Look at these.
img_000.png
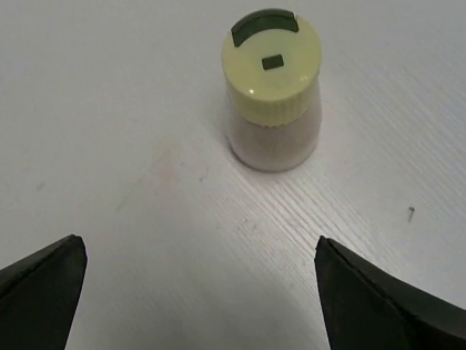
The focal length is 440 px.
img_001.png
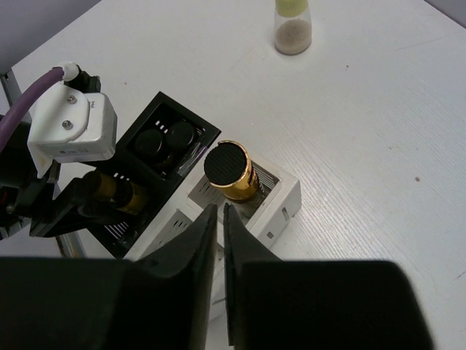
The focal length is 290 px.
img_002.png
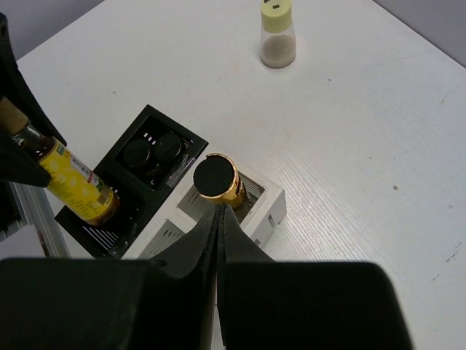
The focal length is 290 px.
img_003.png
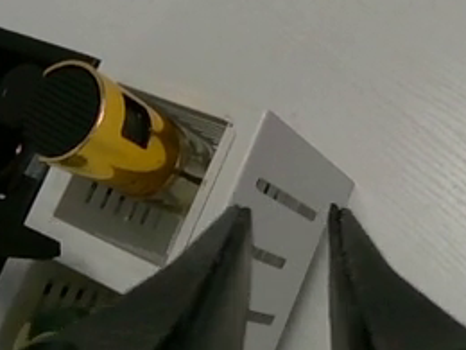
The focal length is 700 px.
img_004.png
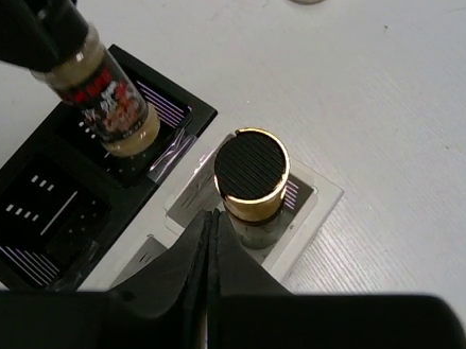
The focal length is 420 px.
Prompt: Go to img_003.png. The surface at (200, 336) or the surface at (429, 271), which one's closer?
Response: surface at (200, 336)

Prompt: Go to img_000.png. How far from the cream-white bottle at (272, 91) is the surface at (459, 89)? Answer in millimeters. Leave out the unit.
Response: 171

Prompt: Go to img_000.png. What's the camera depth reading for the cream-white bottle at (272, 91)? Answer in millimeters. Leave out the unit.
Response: 199

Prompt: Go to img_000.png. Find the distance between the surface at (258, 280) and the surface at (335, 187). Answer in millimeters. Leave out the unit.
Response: 80

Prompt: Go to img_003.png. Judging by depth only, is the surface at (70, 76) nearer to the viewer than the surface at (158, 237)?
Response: Yes

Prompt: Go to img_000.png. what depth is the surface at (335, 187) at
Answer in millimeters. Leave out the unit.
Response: 293

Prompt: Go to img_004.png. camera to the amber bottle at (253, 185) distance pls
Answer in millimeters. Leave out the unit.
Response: 219

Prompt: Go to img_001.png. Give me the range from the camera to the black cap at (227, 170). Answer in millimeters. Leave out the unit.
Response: 243

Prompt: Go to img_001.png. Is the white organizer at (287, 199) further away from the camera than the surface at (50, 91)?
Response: Yes

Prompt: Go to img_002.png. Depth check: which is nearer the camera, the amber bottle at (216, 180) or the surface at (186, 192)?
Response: amber bottle at (216, 180)

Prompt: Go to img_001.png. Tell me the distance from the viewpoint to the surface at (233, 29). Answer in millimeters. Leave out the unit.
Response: 536

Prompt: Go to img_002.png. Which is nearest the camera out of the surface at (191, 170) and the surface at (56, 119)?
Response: surface at (191, 170)

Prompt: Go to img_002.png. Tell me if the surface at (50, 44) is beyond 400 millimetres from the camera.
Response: Yes

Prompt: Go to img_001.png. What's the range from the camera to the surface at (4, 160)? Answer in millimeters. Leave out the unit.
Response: 213

